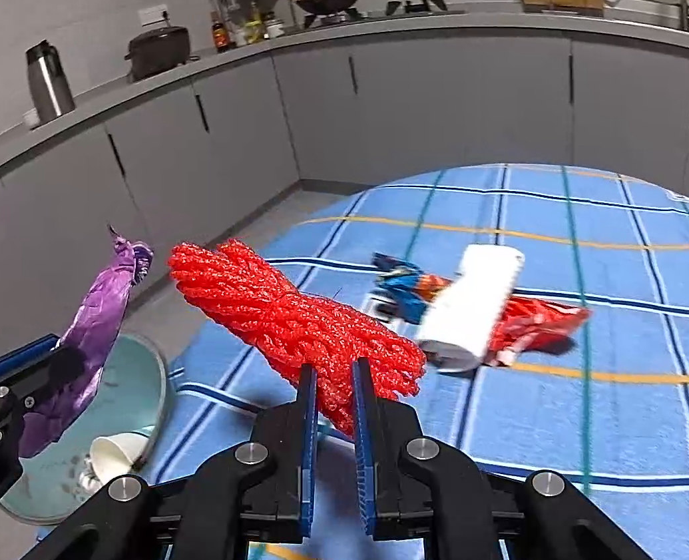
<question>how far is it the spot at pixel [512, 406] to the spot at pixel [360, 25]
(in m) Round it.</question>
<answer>1.48 metres</answer>
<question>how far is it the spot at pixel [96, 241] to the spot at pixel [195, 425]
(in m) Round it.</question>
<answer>1.22 metres</answer>
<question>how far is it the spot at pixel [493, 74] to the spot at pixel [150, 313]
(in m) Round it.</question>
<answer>1.49 metres</answer>
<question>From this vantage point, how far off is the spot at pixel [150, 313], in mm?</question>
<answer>1412 millimetres</answer>
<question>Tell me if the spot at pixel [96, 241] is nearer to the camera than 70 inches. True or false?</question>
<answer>True</answer>
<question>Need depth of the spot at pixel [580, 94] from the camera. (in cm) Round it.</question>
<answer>106 centimetres</answer>
